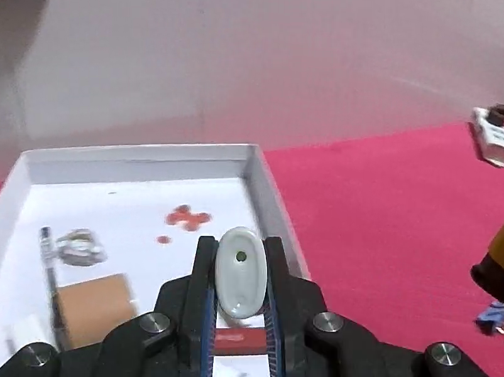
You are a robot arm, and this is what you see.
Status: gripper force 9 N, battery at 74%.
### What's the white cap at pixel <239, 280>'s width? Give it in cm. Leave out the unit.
1.3

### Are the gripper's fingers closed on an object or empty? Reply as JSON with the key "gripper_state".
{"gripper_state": "closed on an object"}

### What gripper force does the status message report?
9 N

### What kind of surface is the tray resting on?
It rests on a flat red surface that looks like a cloth-covered table.

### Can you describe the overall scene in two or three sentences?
A dark gripper holds a smooth, pale oval object with a small dark green spot over a shallow white tray. The tray contains a brown block, some small reddish pieces and a few other items. A red surface stretches to the right, with a few partly visible objects near the edge of the view.

